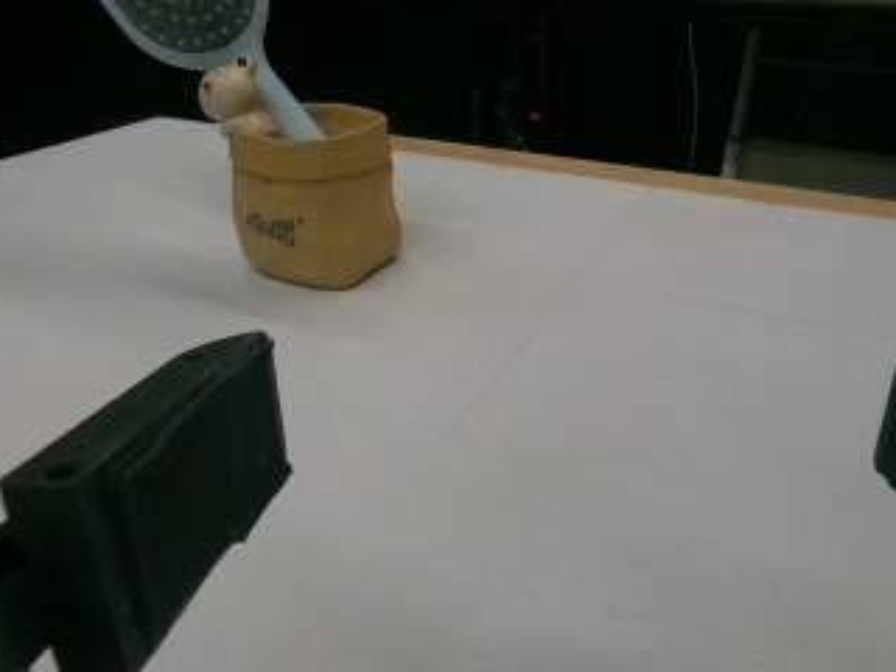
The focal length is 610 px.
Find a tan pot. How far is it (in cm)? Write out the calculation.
Location: (312, 186)
Edges: (233, 201), (389, 192)
Size in pixels = √((389 − 233)² + (201 − 192)²) = 156 px
Real size ≈ 7.7 cm
Depth = focal length × real size / size in pixels = 610 × 7.7 / 156 = 30.1 cm
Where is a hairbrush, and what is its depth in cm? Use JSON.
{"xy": [194, 35], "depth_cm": 28.2}
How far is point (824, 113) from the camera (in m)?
1.508
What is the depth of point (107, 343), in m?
0.271
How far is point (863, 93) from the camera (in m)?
1.449
